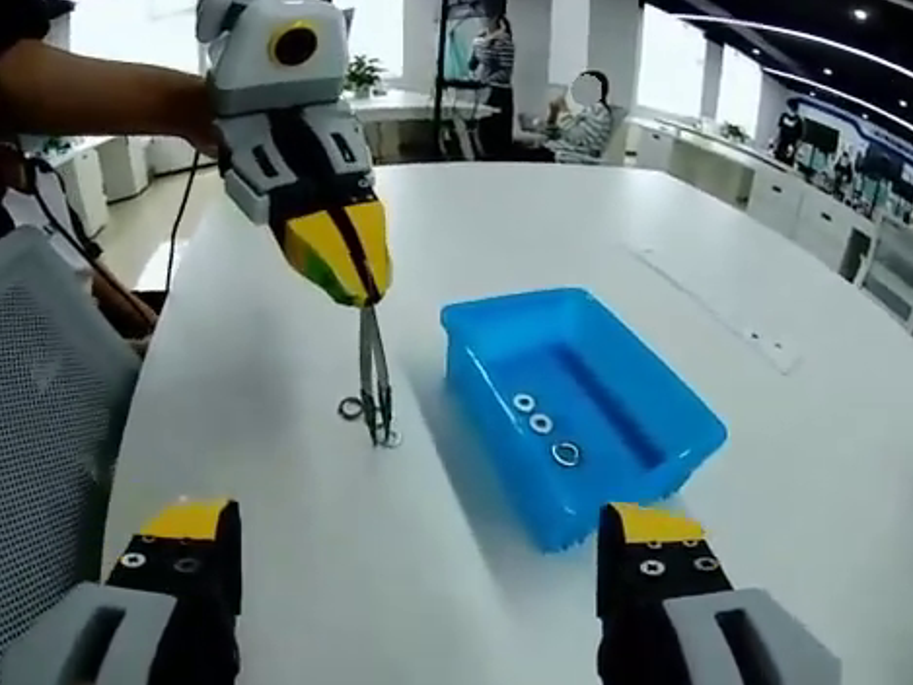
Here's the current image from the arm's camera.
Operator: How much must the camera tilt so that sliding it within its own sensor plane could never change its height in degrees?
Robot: 53
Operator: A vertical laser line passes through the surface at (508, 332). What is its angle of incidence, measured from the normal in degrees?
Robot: 82
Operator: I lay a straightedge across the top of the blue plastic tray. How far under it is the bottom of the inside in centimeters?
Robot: 4.9
